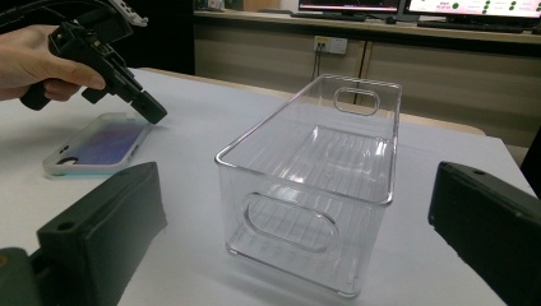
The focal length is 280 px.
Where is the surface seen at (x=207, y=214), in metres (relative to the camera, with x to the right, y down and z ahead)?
(-0.051, 0.051, 0.228)

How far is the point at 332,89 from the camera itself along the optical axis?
1.183 ft

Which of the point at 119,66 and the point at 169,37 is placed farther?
the point at 169,37

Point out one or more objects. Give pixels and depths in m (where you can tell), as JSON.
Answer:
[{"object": "white counter", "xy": [192, 120], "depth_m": 0.392}, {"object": "blue phone case", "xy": [96, 149], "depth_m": 0.308}, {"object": "clear plastic bin", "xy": [315, 182]}]

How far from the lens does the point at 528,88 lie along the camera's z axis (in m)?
1.226

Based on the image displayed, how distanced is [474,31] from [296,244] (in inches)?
60.79

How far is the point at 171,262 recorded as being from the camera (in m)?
0.187

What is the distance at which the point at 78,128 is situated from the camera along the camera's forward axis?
0.363 meters

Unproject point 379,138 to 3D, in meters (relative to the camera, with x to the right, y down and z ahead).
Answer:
(0.139, -0.018, 0.352)

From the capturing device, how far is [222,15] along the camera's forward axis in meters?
1.260

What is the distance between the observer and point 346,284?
0.163 m

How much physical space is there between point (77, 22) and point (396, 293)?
383 mm

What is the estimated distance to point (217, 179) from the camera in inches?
10.72

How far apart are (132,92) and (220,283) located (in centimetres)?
25.3

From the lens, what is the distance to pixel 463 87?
1315mm

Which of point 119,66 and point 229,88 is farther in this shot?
point 229,88

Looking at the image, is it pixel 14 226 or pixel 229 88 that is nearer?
pixel 14 226

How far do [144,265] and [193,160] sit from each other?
136 millimetres
